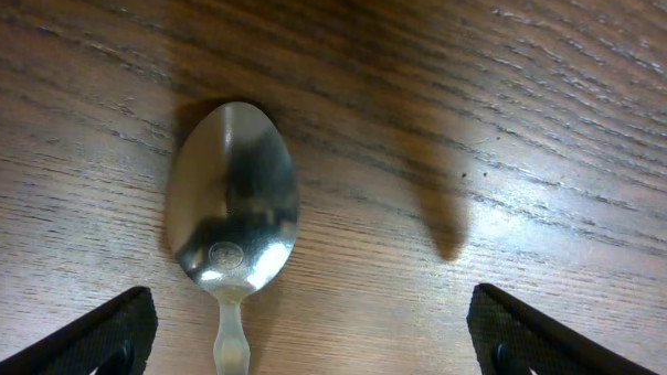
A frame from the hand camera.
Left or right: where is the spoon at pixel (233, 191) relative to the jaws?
left
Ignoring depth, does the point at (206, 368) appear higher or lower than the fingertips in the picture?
lower
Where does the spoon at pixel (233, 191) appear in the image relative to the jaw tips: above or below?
above
